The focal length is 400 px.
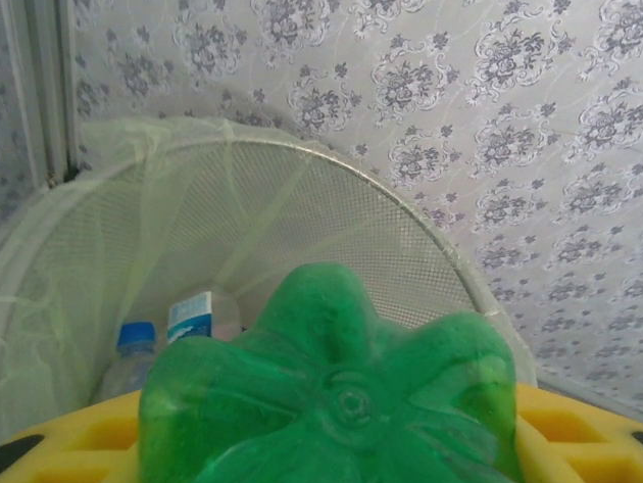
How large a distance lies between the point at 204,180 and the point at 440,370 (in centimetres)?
21.7

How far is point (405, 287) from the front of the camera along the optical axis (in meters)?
0.301

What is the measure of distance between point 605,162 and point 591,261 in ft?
0.507

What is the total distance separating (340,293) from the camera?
6.8 cm

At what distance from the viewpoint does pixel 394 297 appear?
12.18 inches

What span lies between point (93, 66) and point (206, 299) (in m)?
0.264

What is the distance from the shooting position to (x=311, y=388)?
0.060 metres

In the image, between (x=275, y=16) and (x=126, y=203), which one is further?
(x=275, y=16)

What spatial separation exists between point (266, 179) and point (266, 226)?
0.054 metres

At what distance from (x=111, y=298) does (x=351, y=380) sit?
0.841 ft

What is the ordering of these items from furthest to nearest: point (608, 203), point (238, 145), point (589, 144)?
point (608, 203)
point (589, 144)
point (238, 145)

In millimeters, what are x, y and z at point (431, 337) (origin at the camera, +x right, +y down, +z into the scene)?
(18, 15, 64)

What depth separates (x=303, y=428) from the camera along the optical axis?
0.057m

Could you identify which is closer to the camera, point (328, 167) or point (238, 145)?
point (238, 145)

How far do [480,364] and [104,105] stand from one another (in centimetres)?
49.1

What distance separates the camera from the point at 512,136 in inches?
14.74

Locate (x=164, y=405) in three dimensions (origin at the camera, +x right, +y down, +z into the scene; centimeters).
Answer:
(-2.1, 2.2, 5.4)

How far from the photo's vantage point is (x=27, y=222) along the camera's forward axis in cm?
16.8

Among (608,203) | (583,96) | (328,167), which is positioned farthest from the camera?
(608,203)

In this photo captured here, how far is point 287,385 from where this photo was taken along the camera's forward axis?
0.197 ft

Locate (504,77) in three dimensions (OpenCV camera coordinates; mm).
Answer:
(155, -139, 335)

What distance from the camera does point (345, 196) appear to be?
294 millimetres

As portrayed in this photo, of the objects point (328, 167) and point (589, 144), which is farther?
point (589, 144)
